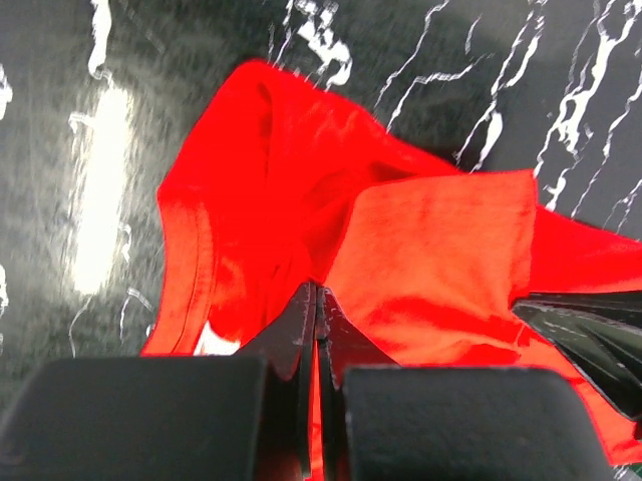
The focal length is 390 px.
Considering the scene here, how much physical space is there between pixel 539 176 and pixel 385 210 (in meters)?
0.112

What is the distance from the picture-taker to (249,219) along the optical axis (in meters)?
0.195

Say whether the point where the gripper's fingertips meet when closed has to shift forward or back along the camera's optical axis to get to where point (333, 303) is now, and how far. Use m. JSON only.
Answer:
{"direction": "back", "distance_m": 0.029}

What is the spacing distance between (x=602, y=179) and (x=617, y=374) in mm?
129

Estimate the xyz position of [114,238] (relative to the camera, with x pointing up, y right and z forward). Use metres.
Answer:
(0.002, -0.099, 0.186)

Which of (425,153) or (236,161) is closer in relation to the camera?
(236,161)

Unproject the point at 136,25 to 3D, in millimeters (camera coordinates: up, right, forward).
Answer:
(88, -74, 155)

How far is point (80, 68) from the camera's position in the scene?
156 millimetres

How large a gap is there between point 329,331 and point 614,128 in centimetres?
25.7

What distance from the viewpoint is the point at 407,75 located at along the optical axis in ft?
0.640

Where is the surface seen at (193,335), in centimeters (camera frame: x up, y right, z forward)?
(-4.9, -6.9, 20.9)

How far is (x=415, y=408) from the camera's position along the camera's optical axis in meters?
0.032

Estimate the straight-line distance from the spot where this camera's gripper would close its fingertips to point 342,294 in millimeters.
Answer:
76

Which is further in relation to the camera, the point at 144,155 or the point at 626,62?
the point at 626,62

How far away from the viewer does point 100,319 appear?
200mm

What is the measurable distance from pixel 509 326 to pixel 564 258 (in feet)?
0.205

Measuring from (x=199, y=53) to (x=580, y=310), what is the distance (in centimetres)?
22.7

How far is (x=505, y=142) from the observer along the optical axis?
8.95 inches

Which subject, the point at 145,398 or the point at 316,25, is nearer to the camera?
the point at 145,398

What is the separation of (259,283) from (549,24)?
208 millimetres

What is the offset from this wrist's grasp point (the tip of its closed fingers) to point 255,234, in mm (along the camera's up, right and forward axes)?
(24, -32, 51)

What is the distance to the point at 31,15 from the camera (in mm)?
145

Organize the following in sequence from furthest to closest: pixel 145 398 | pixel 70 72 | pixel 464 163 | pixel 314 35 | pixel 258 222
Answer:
pixel 464 163, pixel 258 222, pixel 314 35, pixel 70 72, pixel 145 398

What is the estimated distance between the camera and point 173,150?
7.00 inches

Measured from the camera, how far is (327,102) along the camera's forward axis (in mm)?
170

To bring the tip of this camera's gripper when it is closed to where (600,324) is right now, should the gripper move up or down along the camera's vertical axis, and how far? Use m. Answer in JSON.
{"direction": "down", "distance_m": 0.022}

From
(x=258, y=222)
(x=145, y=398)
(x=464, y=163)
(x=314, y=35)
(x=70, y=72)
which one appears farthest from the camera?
(x=464, y=163)
